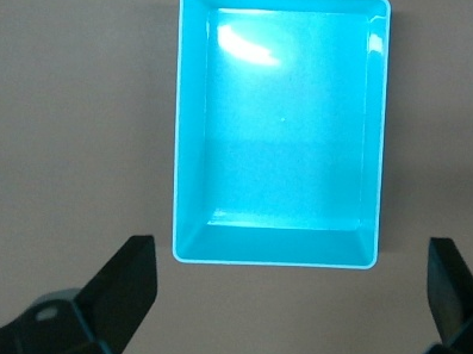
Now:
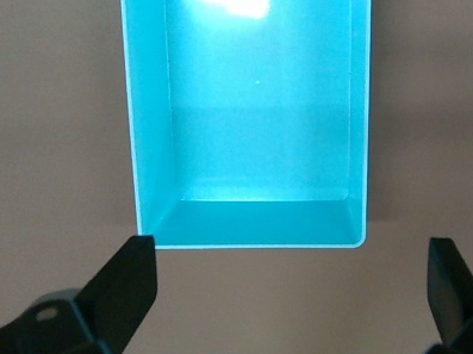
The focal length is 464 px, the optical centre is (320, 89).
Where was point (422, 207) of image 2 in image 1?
[426, 241]
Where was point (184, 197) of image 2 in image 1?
[210, 221]
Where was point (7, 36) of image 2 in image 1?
[67, 68]
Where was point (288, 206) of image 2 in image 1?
[305, 234]
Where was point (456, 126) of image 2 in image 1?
[458, 167]
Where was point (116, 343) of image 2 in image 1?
on the gripper
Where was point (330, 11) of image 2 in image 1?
[350, 60]
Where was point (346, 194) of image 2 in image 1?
[358, 225]
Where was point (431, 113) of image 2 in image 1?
[436, 154]
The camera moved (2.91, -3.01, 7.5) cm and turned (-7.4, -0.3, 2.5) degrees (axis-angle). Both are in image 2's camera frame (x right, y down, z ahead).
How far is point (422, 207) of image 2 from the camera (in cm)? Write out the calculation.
In image 1: (426, 241)
Lens distortion: small
With the camera's turn undone = (426, 241) rotated by (7.4, 0.3, -2.5) degrees = (430, 173)
Shift in y = 173 - 207 = -34 px
Pixels from centre = 173 - 89 = 84 px
Depth = (focal length · move down - pixels from centre · move ahead) / shift = (464 · (-3.01) - 84 · 7.5) / (-34) = (-1396.64 - 630) / (-34) = -2026.64 / (-34) = 59.6 cm
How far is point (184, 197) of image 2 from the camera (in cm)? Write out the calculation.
In image 1: (210, 221)
Lens distortion: small
With the camera's turn undone = (210, 221) rotated by (7.4, 0.3, -2.5) degrees = (220, 163)
Shift in x = 220 - 184 = 36 px
Pixels from centre = 220 - 320 = -100 px
Depth = (focal length · move right - pixels from centre · move ahead) / shift = (464 · 2.91 - (-100) · 7.5) / 36 = (1350.24 - (-750)) / 36 = 2100.24 / 36 = 58.3 cm
